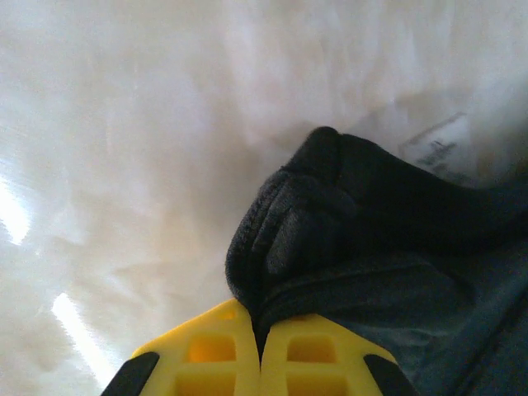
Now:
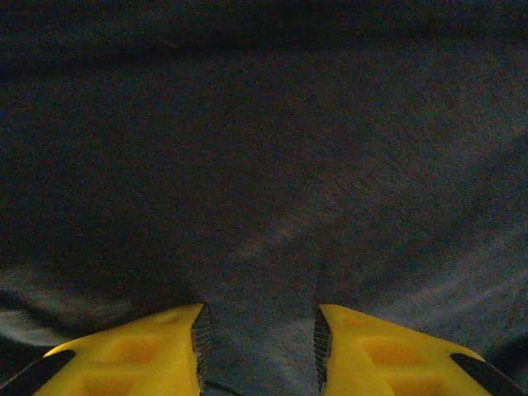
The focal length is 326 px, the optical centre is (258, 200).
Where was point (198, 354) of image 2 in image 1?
on the gripper
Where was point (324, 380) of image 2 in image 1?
on the gripper
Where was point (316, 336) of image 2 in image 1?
on the gripper
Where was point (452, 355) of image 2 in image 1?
on the gripper
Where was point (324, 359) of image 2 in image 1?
on the gripper
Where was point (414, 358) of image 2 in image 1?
on the gripper
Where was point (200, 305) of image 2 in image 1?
on the gripper
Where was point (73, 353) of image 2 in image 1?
on the gripper
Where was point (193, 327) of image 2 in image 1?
on the gripper
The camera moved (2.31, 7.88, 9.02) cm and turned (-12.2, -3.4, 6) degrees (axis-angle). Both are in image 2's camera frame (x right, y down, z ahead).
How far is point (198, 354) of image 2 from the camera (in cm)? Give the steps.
Match in image 1: it moves with the camera, so can't triangulate
Depth by eye ~ 8.2 cm
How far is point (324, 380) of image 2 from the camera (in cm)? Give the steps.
Match in image 1: it moves with the camera, so can't triangulate
Depth by eye ~ 8.2 cm
